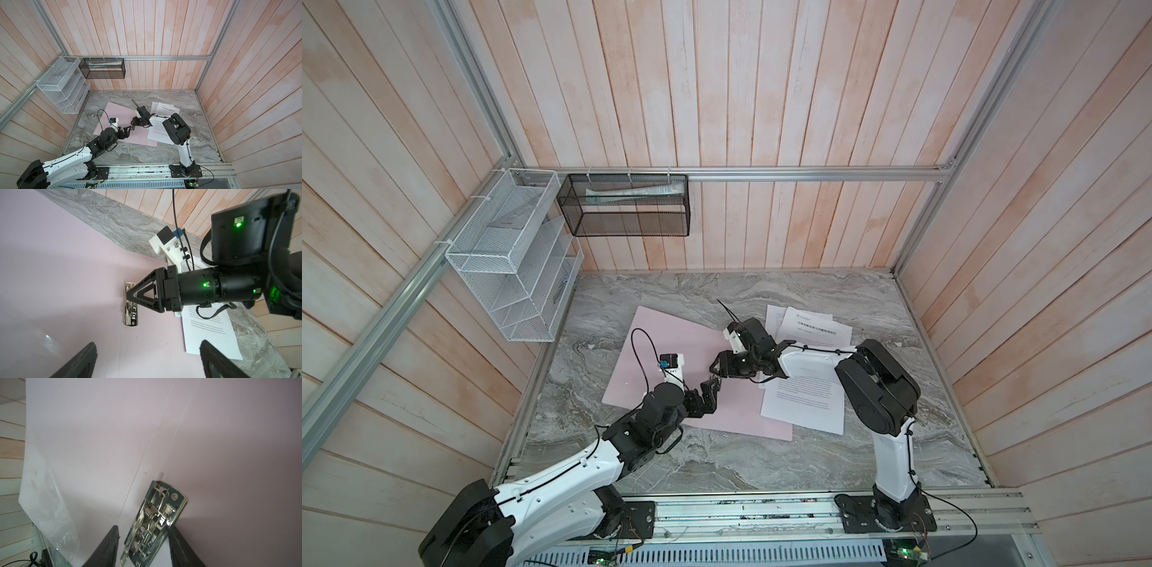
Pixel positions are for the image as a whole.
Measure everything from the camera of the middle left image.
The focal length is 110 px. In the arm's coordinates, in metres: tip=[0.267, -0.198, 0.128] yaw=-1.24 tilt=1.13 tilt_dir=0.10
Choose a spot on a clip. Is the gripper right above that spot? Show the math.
Clip: at (131, 310)
Spot straight below the gripper: (117, 356)
Gap right in the picture ≈ 0.015 m
Gap up in the picture ≈ 0.077 m
Picture right, in the arm's axes = (cos(yaw), sin(yaw)) = (cos(-1.24), sin(-1.24)) = (0.325, -0.946)
Picture up, in the arm's axes = (-sin(yaw), cos(yaw)) = (0.946, 0.325)
Move = gap right × picture right + gap up × picture up = 0.015 × (0.325, -0.946) + 0.077 × (0.946, 0.325) = (0.078, 0.011) m
Goal = tip + move = (0.267, -0.198) + (0.078, 0.011) = (0.345, -0.187) m
Length of the move = √(0.078² + 0.011²) = 0.079 m
Lined up (within 0.02 m)? 0.079 ≥ 0.02, so no
